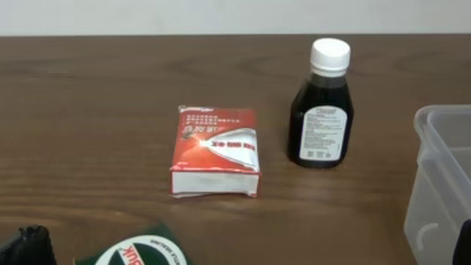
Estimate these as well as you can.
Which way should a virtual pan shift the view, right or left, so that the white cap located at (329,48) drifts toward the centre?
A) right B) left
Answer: A)
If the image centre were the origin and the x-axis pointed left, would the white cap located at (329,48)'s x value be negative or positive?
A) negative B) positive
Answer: A)
